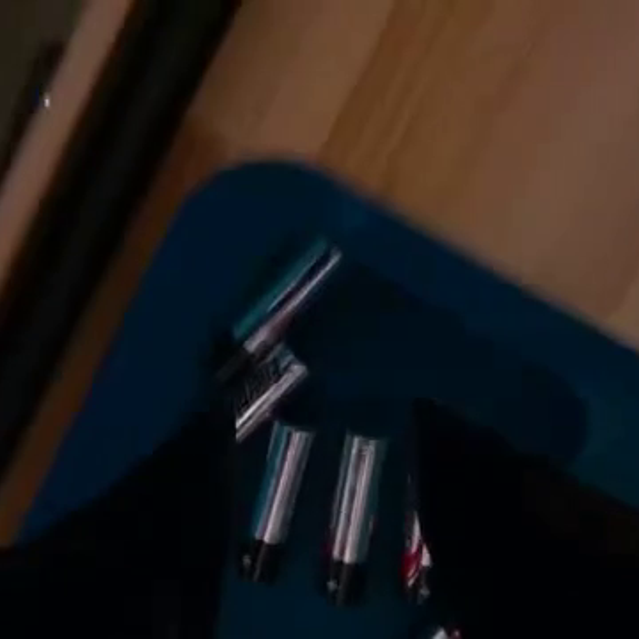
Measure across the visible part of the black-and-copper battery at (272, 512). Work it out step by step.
Physical size ~ 4.7 cm
Edge pixels: (255, 579), (294, 428)
Size in the image = sqrt((294 - 255)**2 + (579 - 428)**2) = 156 px
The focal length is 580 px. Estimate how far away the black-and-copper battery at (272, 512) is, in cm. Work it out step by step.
Depth = focal length * physical size / size in the image = 580 * 4.7 / 156 = 17.5 cm
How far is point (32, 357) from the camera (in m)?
0.169
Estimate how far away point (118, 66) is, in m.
0.151
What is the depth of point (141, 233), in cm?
17.0
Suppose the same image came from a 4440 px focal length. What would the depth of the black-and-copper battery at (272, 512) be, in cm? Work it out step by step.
Depth = focal length * physical size / size in the image = 4440 * 4.7 / 156 = 133.8 cm
